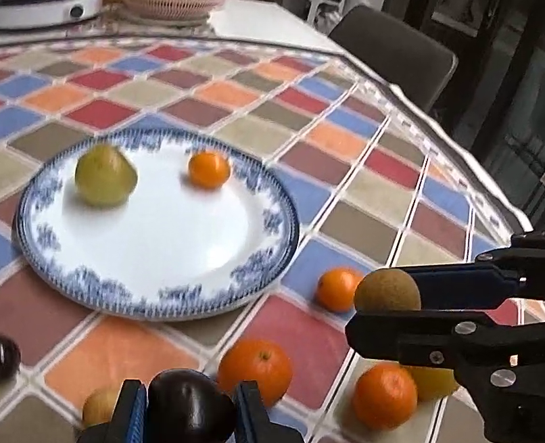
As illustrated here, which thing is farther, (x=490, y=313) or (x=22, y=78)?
(x=22, y=78)

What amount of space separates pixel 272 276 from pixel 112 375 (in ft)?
0.409

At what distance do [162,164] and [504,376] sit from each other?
0.332 meters

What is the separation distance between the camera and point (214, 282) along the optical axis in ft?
0.889

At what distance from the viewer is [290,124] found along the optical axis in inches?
19.81

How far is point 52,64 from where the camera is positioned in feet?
1.707

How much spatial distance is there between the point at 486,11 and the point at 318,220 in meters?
1.638

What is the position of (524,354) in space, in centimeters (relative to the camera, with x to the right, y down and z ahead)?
(7.4, 3.3, 9.8)

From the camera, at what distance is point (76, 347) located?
21.7 cm

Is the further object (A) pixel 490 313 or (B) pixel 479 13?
(B) pixel 479 13

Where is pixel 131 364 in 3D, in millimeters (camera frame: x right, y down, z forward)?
(-80, 82, 220)

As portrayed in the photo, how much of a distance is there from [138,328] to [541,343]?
21.7 centimetres

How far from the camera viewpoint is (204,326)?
0.835 ft

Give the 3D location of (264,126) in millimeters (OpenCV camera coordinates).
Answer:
(-7, -111, 479)

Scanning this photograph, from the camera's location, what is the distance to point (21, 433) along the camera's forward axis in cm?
16.8

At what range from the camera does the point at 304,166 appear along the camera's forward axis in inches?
17.07

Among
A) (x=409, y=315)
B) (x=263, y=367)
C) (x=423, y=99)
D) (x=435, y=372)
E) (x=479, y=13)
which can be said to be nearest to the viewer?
(x=409, y=315)

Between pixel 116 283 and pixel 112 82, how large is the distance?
13.68 inches

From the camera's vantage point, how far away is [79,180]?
288 mm

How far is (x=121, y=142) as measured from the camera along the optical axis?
1.211ft

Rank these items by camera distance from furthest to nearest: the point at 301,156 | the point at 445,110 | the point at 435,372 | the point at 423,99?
1. the point at 445,110
2. the point at 423,99
3. the point at 301,156
4. the point at 435,372

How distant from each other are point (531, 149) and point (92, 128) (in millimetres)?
1463

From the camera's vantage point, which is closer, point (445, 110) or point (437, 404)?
point (437, 404)
